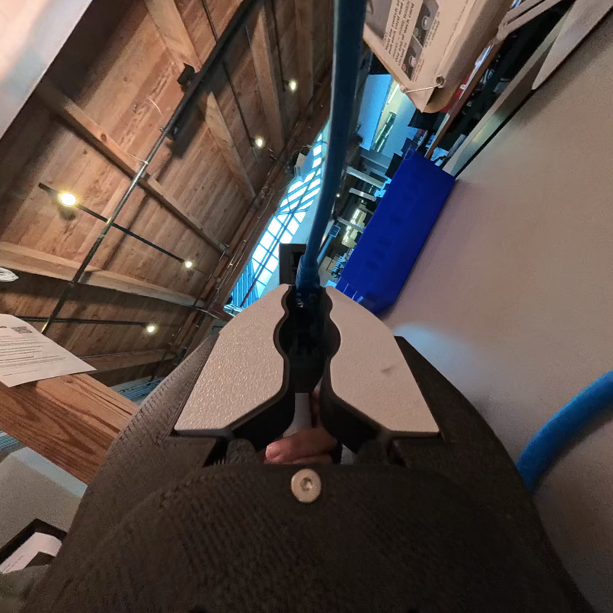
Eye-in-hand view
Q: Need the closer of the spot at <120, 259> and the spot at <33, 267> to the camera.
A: spot at <33, 267>
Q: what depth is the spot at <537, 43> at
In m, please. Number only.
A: 1.27
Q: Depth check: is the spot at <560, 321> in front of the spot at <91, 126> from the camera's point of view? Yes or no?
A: Yes.
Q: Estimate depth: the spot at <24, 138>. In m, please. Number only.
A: 1.97
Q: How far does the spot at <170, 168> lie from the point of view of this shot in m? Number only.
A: 3.33
